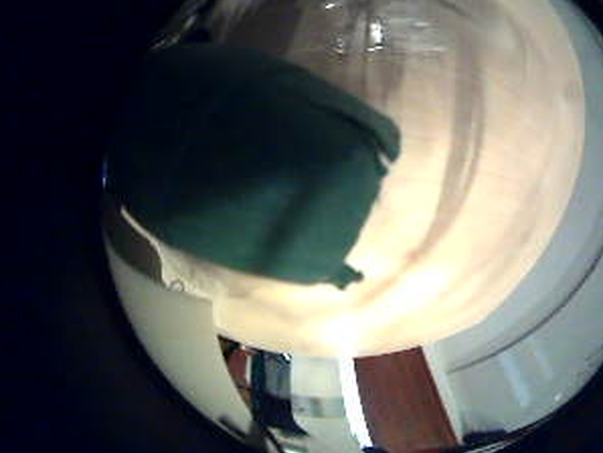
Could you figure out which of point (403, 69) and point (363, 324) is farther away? I think point (363, 324).
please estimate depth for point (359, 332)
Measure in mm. The camera is 108 millimetres from point (359, 332).
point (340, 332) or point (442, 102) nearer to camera Point (442, 102), by the look of it.
